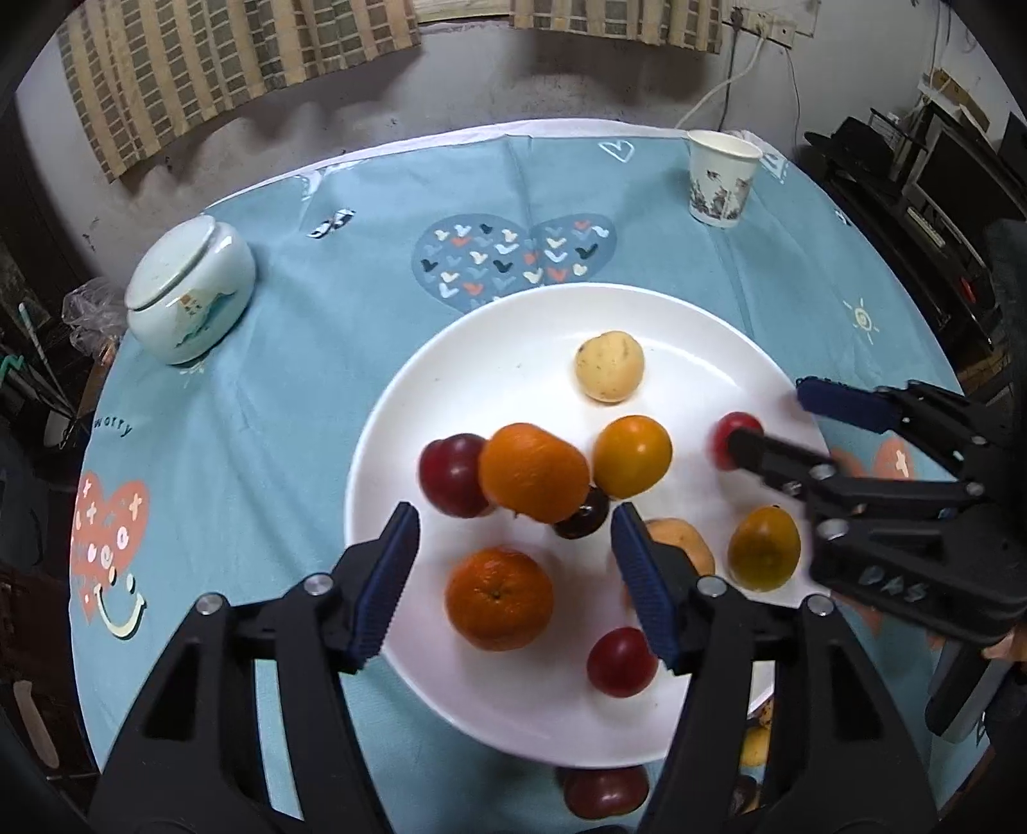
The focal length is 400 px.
Suppose a half-photo thumbnail must include the lidded ceramic jar. Which half, right or left, should it show?
=> left
Mirror this picture across its horizontal midline: is the paper cup now left or right of centre?
=> right
Which side of the lidded ceramic jar, right or left from the camera's view, is nearer to the orange located at (535, 472) for a hand to reach in?
=> right
I want a half-size crop that includes the paper cup. Which half do I discard, right or left?
=> left
If a second camera were placed far out along the first camera's view direction, facing back at it, which object would it see as closer, the lidded ceramic jar or the orange located at (535, 472)?
=> the lidded ceramic jar
